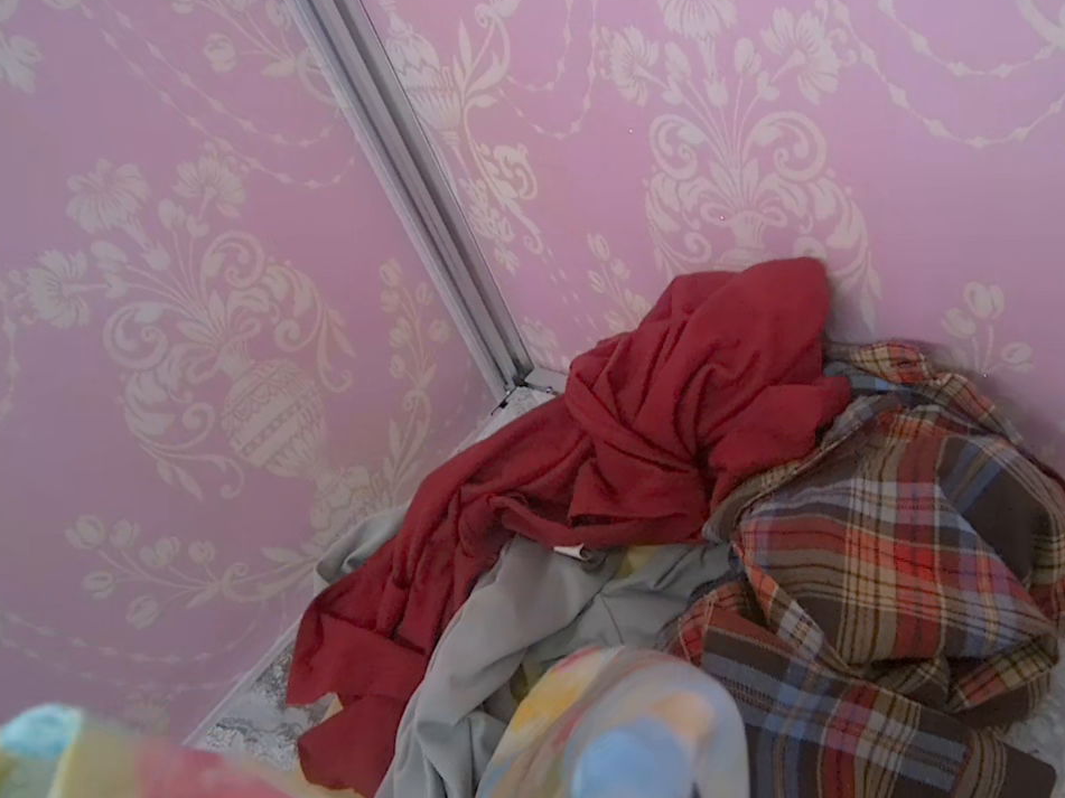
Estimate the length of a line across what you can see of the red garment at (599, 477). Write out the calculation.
Actual span ≈ 39.3 cm
Opposite edges: (323, 695), (828, 297)
Span in pixels = √((828 - 323)² + (695 - 297)²) = 643 px
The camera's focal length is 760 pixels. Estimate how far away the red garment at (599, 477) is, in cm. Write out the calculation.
Depth = focal length × actual span / span in pixels = 760 × 39.3 / 643 = 46.5 cm
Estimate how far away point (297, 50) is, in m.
0.583
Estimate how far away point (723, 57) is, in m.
0.425
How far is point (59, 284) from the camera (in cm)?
49.3
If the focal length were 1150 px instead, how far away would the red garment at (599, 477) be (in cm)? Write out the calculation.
Depth = focal length × actual span / span in pixels = 1150 × 39.3 / 643 = 70.3 cm
